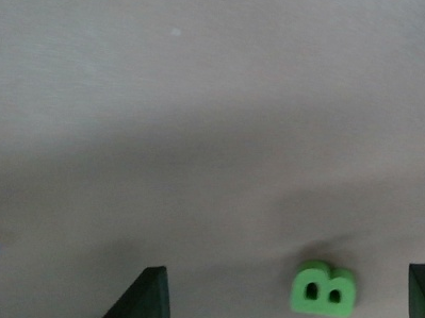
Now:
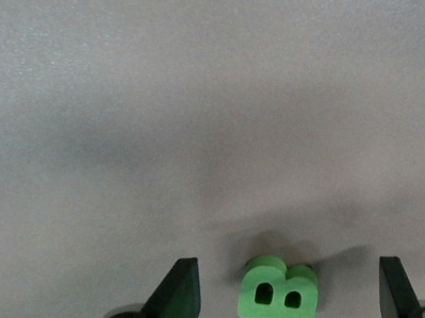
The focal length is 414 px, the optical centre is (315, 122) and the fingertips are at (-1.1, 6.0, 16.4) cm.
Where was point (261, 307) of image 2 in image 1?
[309, 303]
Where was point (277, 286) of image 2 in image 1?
[322, 285]
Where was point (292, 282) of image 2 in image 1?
[334, 282]
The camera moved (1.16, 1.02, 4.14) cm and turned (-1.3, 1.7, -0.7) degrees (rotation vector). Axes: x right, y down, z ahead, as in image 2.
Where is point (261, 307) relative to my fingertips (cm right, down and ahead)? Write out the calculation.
Same point in image 1: (309, 303)
Lens distortion: small
With the camera's turn undone = (309, 303) rotated by (1.3, -1.7, 0.7) degrees = (295, 292)
Parallax in x = 295 − 261 = 34 px
Pixels from centre = 295 − 315 = -20 px
Depth = (focal length × move right − pixels from centre × move ahead) ÷ parallax = (414 × 1.16 − (-20) × 4.14) ÷ 34 = (480.24 − (-82.8)) ÷ 34 = 563.04 ÷ 34 = 16.6 cm
Right of the camera = (x − centre x) × depth ÷ focal length = (261 − 315) × 16.6 ÷ 414 = -2.2 cm
Down from the camera = (y − centre y) × depth ÷ focal length = (307 − 122) × 16.6 ÷ 414 = 7.4 cm
From the fingertips = (right, down, depth) − fingertips = (-2.2, 7.4, 16.6) − (-1.1, 6.0, 16.4) = (-1.1, 1.4, 0.2) cm
Would closing now pinch that exact spot? maybe
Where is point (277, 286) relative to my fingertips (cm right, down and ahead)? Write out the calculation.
Same point in image 1: (322, 285)
Lens distortion: small
With the camera's turn undone = (322, 285) rotated by (1.3, -1.7, 0.7) degrees = (308, 274)
Parallax in x = 308 − 277 = 31 px
Pixels from centre = 308 − 315 = -7 px
Depth = (focal length × move right − pixels from centre × move ahead) ÷ parallax = (414 × 1.16 − (-7) × 4.14) ÷ 31 = (480.24 − (-28.98)) ÷ 31 = 509.22 ÷ 31 = 16.4 cm
Right of the camera = (x − centre x) × depth ÷ focal length = (277 − 315) × 16.4 ÷ 414 = -1.5 cm
Down from the camera = (y − centre y) × depth ÷ focal length = (286 − 122) × 16.4 ÷ 414 = 6.5 cm
From the fingertips = (right, down, depth) − fingertips = (-1.5, 6.5, 16.4) − (-1.1, 6.0, 16.4) = (-0.4, 0.5, 0.0) cm
Would closing now pinch that exact spot? yes
